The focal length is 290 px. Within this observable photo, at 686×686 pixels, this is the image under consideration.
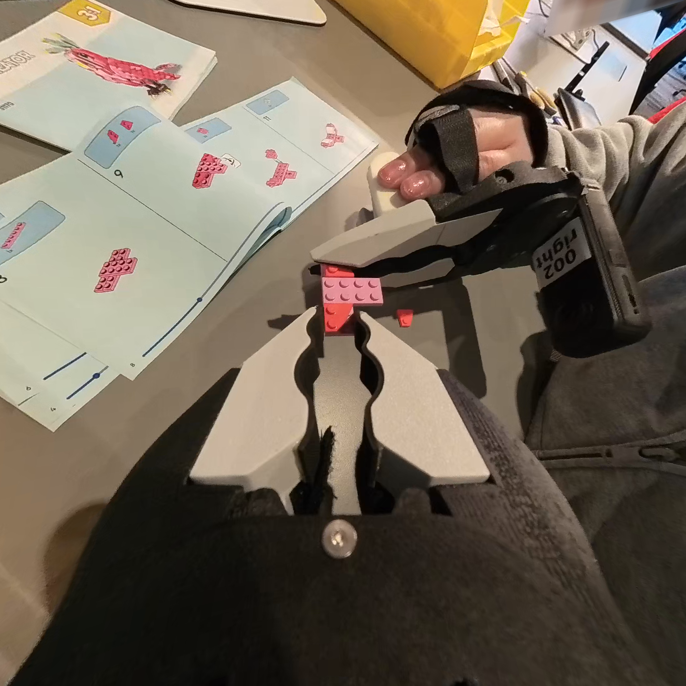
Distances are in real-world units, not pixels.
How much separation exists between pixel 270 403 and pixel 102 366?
0.471 feet

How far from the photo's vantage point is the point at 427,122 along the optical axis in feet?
0.455

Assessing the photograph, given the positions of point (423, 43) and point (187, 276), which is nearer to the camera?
point (187, 276)

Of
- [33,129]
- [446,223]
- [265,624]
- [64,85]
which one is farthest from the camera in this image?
[64,85]

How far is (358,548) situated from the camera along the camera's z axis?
50 millimetres

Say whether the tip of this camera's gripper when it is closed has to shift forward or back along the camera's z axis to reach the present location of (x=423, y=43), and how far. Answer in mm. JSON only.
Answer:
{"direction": "forward", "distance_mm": 270}

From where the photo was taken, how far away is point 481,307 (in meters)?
0.286

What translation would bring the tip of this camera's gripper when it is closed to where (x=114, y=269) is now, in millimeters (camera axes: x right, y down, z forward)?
(-147, -32, 34)

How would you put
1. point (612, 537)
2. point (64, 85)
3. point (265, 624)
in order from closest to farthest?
point (265, 624) < point (612, 537) < point (64, 85)

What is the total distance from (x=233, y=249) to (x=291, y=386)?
150mm

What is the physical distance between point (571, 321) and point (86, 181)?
0.320 metres

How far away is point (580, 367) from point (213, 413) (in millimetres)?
269

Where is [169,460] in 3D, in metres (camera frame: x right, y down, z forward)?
(-0.040, 0.027, 0.067)

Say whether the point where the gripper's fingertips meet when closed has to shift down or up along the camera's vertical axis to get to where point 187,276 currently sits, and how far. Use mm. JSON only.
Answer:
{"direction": "up", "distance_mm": 31}

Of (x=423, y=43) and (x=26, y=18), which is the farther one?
(x=423, y=43)

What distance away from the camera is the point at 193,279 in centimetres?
19.7

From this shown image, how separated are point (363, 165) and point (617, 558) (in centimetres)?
37.6

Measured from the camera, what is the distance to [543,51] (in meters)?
0.759

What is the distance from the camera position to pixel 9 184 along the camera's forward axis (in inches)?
7.19

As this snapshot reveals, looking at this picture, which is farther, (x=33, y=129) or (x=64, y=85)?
(x=64, y=85)

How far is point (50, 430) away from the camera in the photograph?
14.7 centimetres

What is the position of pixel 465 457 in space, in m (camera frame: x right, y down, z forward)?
(0.029, 0.027, 0.068)

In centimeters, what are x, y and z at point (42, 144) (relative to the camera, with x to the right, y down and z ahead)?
(-21.4, -14.1, 20.5)

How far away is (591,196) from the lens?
17.8cm

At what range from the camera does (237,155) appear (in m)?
0.259

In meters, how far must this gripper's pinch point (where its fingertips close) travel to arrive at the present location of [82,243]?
0.177

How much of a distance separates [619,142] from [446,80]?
299 mm
